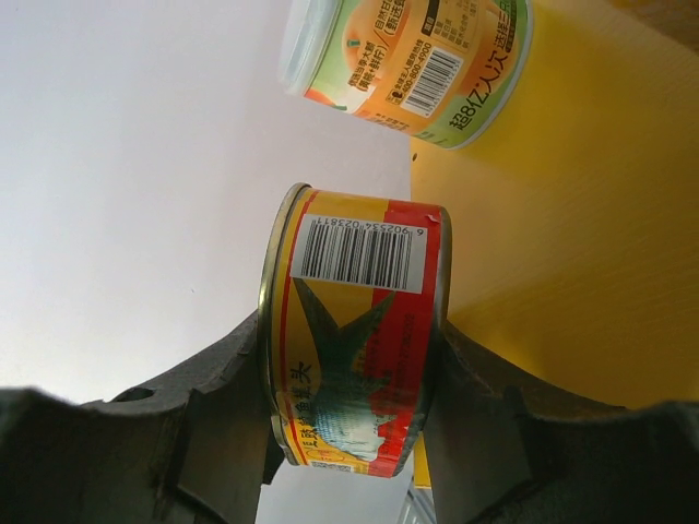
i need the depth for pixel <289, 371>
around 4.0in
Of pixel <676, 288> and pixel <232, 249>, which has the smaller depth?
pixel <676, 288>
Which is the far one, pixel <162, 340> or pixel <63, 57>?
pixel <162, 340>
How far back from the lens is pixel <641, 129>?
around 4.6in
